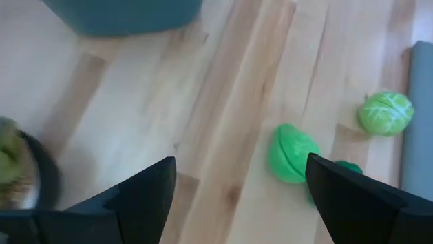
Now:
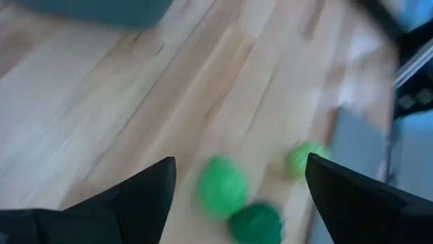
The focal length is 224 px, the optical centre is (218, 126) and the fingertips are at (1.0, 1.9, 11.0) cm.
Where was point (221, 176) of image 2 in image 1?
[289, 144]
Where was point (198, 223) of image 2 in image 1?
[275, 193]
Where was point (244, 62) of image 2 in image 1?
[289, 28]
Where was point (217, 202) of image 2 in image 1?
[290, 170]
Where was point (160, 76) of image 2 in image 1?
[211, 63]
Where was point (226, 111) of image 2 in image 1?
[281, 81]
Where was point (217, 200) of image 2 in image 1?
[289, 167]
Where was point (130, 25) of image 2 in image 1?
[174, 25]
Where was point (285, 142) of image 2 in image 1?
[353, 97]
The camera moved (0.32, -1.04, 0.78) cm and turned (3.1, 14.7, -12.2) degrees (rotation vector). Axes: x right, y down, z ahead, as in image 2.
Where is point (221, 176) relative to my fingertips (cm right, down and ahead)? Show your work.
Same point in image 1: (289, 144)
Lens distortion: small
With the camera's turn undone = (289, 144) rotated by (-3.1, -14.7, 12.2) degrees = (224, 163)
Shift in y = 163 - 176 = -13 px
Pixels from centre = 163 - 126 = 37 px
Depth = (focal length · move down - pixels from centre · move ahead) / shift = (224 · (-1.04) - 37 · 0.78) / (-13) = (-232.96 - 28.86) / (-13) = -261.82 / (-13) = 20.1 cm
Right of the camera = (x - centre x) · depth / focal length = (221 - 218) · 20.1 / 224 = 0.3 cm
Down from the camera = (y - centre y) · depth / focal length = (176 - 126) · 20.1 / 224 = 4.5 cm
Offset = (right, down, depth) - fingertips = (0.3, 4.5, 20.1) - (1.0, 1.9, 11.0) = (-0.7, 2.6, 9.1) cm
Is that point where the fingertips would close? no
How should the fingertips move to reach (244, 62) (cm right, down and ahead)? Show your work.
Same point in image 1: (289, 28)
Lens distortion: small
With the camera's turn undone = (289, 28) rotated by (-3.1, -14.7, 12.2) degrees = (245, 57)
Shift in y = 57 - 62 = -5 px, too small to triangulate
Depth by eye ≈ 30.4 cm
Right of the camera = (x - centre x) · depth / focal length = (244 - 218) · 30.4 / 224 = 3.5 cm
Down from the camera = (y - centre y) · depth / focal length = (62 - 126) · 30.4 / 224 = -8.7 cm
Offset = (right, down, depth) - fingertips = (3.5, -8.7, 30.4) - (1.0, 1.9, 11.0) = (2.5, -10.6, 19.4) cm
Is that point where the fingertips would close? no
